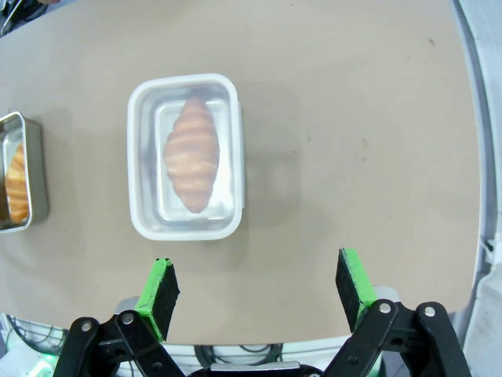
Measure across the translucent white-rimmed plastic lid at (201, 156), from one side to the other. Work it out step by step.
Physical size: about 15.1 cm
Edge pixels: (128, 158), (243, 156)
Size in pixels = sqrt((243 - 128)^2 + (158 - 156)^2) = 115 px
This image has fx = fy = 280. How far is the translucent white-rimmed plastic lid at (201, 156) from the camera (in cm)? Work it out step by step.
Depth = focal length * physical size / size in pixels = 280 * 15.1 / 115 = 36.8 cm
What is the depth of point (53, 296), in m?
0.386
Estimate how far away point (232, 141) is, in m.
0.355
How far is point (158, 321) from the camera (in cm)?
10.0
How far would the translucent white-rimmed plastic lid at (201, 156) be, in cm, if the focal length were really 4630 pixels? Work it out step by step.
Depth = focal length * physical size / size in pixels = 4630 * 15.1 / 115 = 607.9 cm
